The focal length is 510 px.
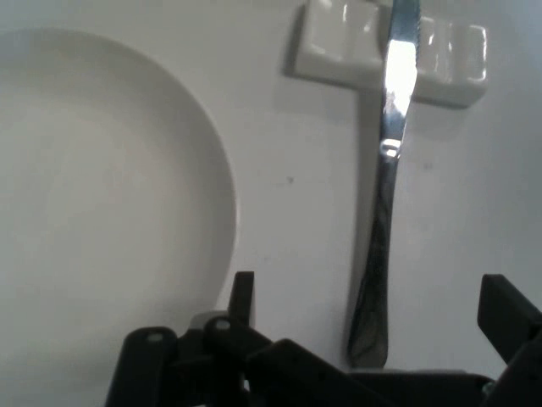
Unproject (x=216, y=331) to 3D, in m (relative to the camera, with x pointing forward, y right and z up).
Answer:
(0.125, -0.013, -0.031)

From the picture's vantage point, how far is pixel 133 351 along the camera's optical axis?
11.5 centimetres

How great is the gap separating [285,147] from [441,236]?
0.316ft

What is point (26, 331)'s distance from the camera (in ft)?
0.763

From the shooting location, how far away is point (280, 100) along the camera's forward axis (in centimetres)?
28.1

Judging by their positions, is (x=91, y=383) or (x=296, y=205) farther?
(x=296, y=205)

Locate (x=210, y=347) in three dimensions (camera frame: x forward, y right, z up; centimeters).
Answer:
(12.6, -1.5, -3.5)

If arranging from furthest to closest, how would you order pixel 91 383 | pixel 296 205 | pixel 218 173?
pixel 296 205 → pixel 218 173 → pixel 91 383

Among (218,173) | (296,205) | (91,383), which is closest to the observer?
(91,383)

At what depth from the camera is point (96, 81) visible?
0.843 ft

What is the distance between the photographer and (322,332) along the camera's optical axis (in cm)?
25.8

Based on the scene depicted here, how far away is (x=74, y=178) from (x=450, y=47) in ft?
0.688

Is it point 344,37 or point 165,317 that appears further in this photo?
point 344,37

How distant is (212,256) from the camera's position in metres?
0.244

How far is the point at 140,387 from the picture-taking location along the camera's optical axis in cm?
10.2

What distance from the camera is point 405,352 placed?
0.860ft

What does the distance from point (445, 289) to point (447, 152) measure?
0.248 ft

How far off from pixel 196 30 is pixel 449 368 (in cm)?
22.3

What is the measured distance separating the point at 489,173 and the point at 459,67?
60 millimetres

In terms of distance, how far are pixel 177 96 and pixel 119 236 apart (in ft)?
0.244

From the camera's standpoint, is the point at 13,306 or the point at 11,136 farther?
the point at 11,136

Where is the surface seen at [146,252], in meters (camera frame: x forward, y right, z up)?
(0.251, -0.061, -0.024)

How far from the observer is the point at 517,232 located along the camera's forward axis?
28.2 cm
